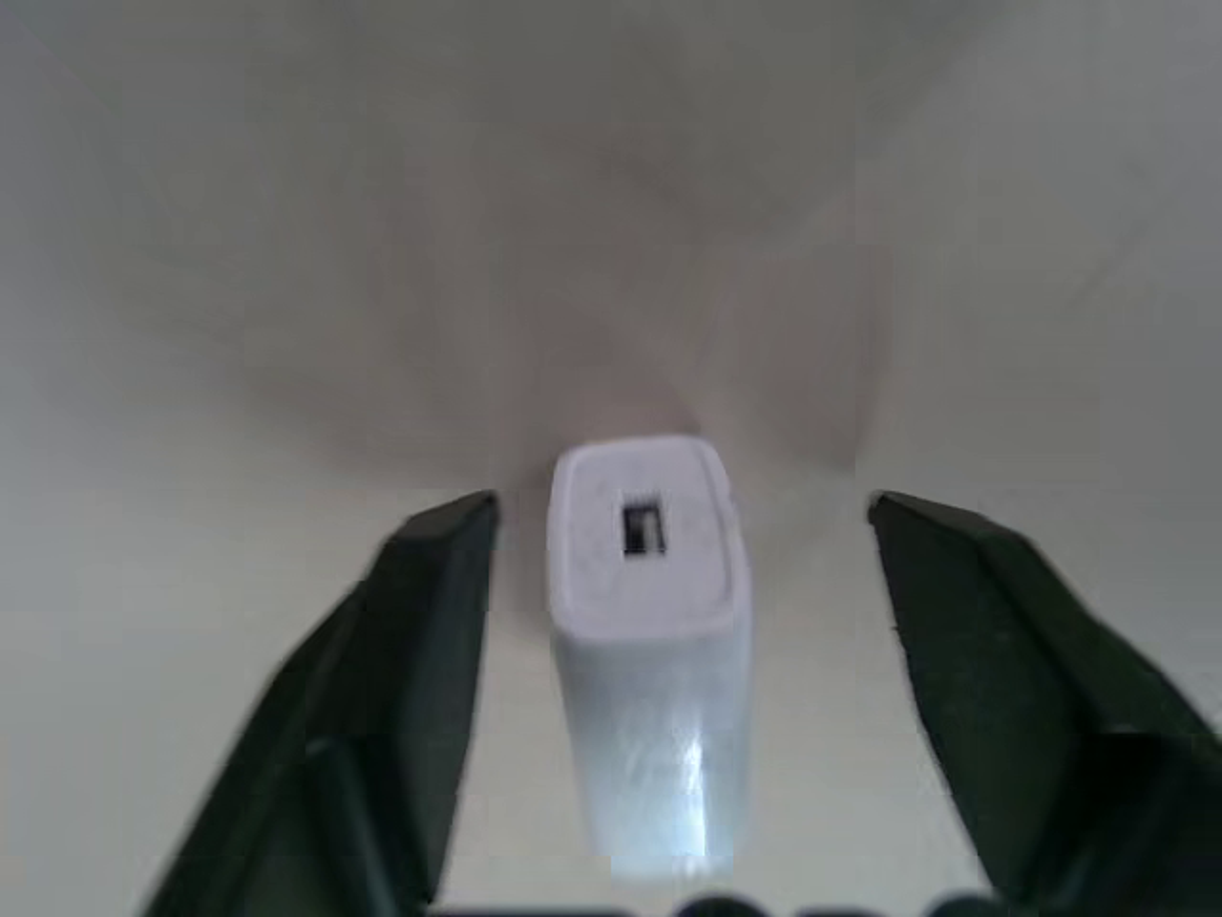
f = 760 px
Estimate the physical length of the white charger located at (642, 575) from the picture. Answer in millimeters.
It's 60 millimeters long.

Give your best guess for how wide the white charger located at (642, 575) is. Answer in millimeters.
It's about 22 millimeters across.

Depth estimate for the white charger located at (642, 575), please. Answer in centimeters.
Roughly 9 centimeters.

